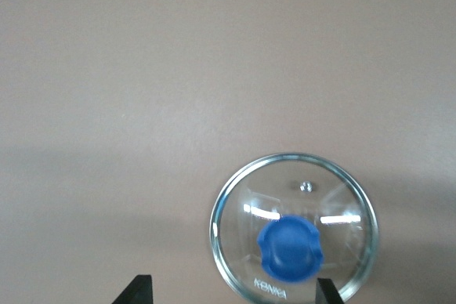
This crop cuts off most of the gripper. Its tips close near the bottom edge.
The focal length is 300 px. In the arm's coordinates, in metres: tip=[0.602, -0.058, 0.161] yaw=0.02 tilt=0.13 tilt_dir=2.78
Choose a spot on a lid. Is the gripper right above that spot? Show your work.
Lid: pixel (293, 219)
Spot straight below the gripper: (256, 244)
Gap right in the picture ≈ 0.033 m
Gap up in the picture ≈ 0.023 m
Picture right, in the arm's axes = (cos(yaw), sin(yaw)) = (cos(0.02), sin(0.02)) = (1.000, 0.020)
Picture up, in the arm's axes = (-sin(yaw), cos(yaw)) = (-0.020, 1.000)
Move = gap right · picture right + gap up · picture up = 0.033 · (1.000, 0.020) + 0.023 · (-0.020, 1.000) = (0.033, 0.024) m
Target = tip + move = (0.602, -0.058) + (0.033, 0.024) = (0.635, -0.034) m
Distance to move = √(0.033² + 0.024²) = 0.041 m
Lined up (within 0.02 m)? 0.041 ≥ 0.02, so no
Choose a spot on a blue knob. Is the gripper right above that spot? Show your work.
Blue knob: pixel (287, 240)
Spot straight below the gripper: (256, 244)
Gap right in the picture ≈ 0.028 m
Gap up in the picture ≈ 0.004 m
Picture right, in the arm's axes = (cos(yaw), sin(yaw)) = (cos(0.02), sin(0.02)) = (1.000, 0.020)
Picture up, in the arm's axes = (-sin(yaw), cos(yaw)) = (-0.020, 1.000)
Move = gap right · picture right + gap up · picture up = 0.028 · (1.000, 0.020) + 0.004 · (-0.020, 1.000) = (0.028, 0.005) m
Target = tip + move = (0.602, -0.058) + (0.028, 0.005) = (0.630, -0.053) m
Distance to move = √(0.028² + 0.005²) = 0.028 m
Lined up (within 0.02 m)? 0.028 ≥ 0.02, so no
